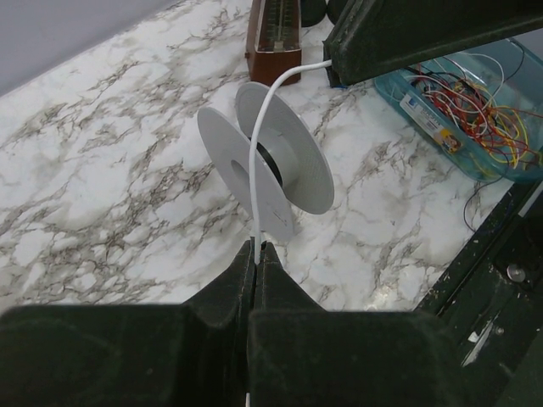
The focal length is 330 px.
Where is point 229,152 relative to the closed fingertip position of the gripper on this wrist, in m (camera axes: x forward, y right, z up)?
(0.260, -0.048, 0.087)

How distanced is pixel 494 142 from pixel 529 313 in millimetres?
295

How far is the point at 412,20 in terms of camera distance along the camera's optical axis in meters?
0.11

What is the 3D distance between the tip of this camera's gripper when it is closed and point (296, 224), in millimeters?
376

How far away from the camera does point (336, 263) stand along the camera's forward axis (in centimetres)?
50.8

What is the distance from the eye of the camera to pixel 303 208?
19.49 inches

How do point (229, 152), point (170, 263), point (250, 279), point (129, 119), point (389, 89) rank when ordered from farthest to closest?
point (389, 89) > point (129, 119) > point (170, 263) > point (229, 152) > point (250, 279)

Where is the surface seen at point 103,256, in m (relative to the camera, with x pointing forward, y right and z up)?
(0.477, -0.246, -0.071)

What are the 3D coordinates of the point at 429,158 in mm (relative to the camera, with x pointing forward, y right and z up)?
(591, 279, 88)

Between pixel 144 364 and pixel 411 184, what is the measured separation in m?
0.59

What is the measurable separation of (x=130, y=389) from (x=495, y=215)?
0.66 meters

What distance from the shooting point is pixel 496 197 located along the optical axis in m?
0.58

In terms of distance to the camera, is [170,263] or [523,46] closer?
[170,263]

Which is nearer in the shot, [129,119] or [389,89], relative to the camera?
[129,119]

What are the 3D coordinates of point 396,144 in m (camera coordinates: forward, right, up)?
(0.594, 0.220, 0.113)

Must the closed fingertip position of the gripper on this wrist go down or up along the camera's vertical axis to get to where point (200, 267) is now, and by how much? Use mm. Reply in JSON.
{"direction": "down", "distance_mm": 69}

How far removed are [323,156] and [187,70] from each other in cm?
37.4

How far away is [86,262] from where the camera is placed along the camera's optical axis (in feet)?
1.55

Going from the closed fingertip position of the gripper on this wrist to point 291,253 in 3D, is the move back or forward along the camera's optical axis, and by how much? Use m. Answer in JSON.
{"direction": "forward", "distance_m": 0.357}

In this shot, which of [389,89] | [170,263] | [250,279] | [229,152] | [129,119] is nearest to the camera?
[250,279]

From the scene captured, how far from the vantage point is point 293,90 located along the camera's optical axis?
24.07 inches

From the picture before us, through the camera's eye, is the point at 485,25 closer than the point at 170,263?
Yes

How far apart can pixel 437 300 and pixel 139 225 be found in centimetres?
46.7

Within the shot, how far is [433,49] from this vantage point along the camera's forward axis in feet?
0.38

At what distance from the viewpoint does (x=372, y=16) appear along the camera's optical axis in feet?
0.34

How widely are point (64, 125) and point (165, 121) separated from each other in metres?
0.16

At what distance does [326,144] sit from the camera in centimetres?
57.9
